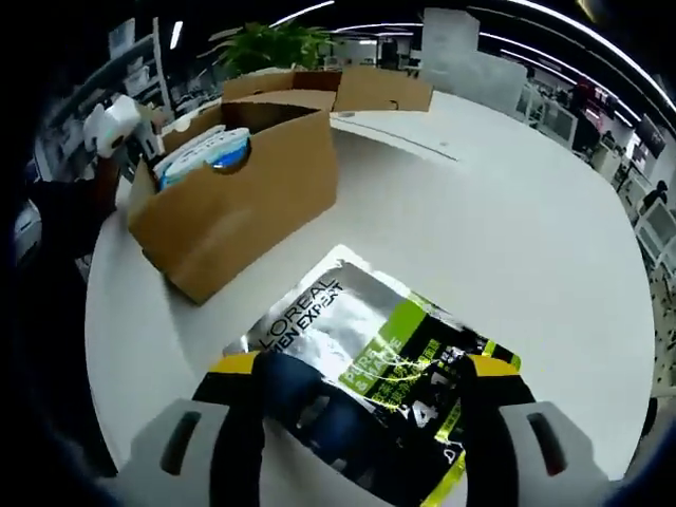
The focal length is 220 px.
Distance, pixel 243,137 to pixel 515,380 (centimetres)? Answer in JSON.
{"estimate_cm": 31}
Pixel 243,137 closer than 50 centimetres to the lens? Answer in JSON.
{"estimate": true}
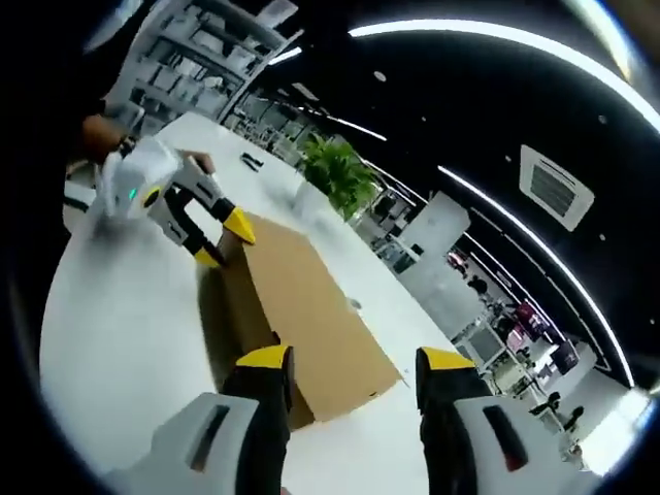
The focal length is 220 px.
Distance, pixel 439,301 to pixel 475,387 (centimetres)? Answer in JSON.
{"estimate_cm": 108}
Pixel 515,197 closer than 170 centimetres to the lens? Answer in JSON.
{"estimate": false}
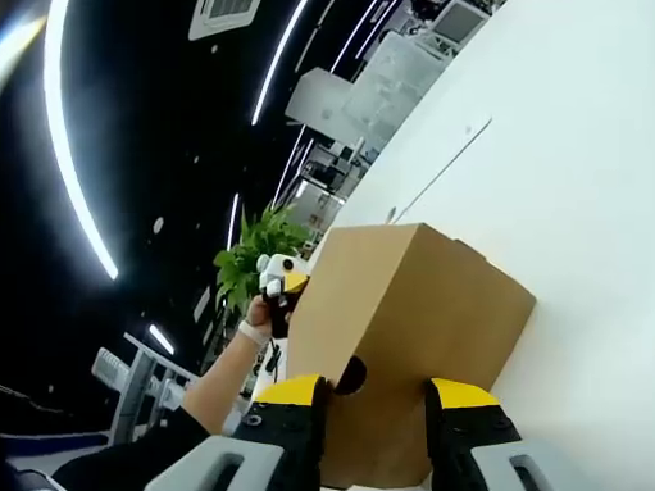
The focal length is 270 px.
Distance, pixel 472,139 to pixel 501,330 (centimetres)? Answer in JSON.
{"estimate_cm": 29}
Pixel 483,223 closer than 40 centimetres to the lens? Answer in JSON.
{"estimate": true}
